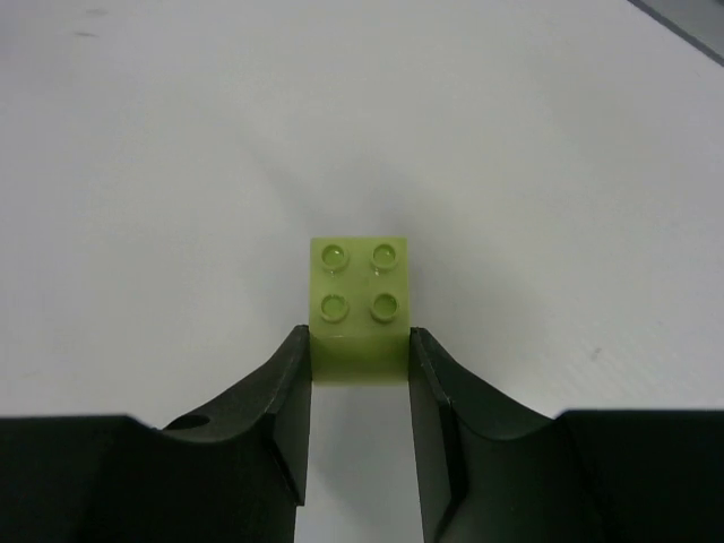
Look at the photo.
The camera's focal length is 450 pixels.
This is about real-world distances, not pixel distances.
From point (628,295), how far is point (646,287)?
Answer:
0.9 centimetres.
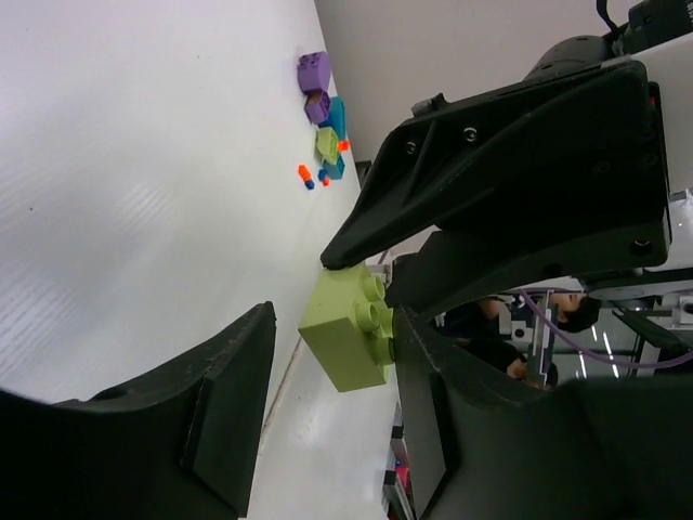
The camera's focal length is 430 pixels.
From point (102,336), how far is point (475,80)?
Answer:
70.7 centimetres.
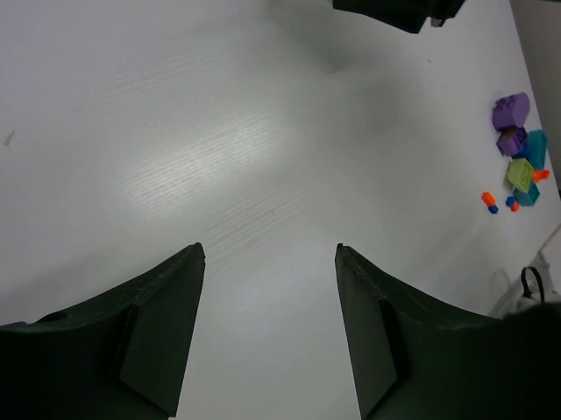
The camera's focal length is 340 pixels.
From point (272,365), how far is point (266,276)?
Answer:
8.9 centimetres.
